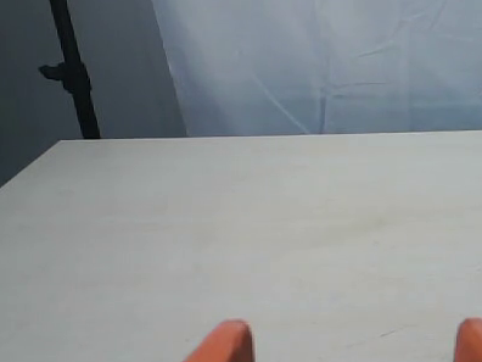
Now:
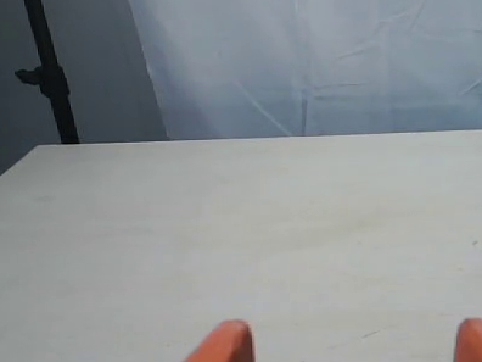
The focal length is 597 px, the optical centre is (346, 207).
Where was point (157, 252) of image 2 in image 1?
[176, 248]
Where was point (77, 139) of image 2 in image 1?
[98, 135]
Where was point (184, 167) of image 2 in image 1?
[203, 164]
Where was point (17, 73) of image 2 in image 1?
[41, 69]
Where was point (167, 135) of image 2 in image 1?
[187, 132]
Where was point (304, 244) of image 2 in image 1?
[322, 242]
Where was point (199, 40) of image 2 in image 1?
[219, 38]
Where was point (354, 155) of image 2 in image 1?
[373, 154]
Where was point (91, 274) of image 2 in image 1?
[111, 269]
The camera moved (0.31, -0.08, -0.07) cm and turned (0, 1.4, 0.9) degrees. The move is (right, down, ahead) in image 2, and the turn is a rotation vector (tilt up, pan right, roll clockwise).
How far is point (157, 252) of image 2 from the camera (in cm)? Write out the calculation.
In image 1: (176, 248)
Lens distortion: small
Without the rotation = (176, 248) rotated by (0, -1.4, -0.9) degrees = (161, 251)
Disparity in x = 161 - 157 = 4 px, too small to triangulate
Depth ≈ 50.0 cm
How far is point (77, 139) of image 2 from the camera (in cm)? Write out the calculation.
In image 1: (98, 135)
Lens distortion: small
Without the rotation = (98, 135) rotated by (0, -1.4, -0.9) degrees = (80, 138)
Disparity in x = 80 - 77 = 3 px, too small to triangulate
Depth ≈ 78.9 cm
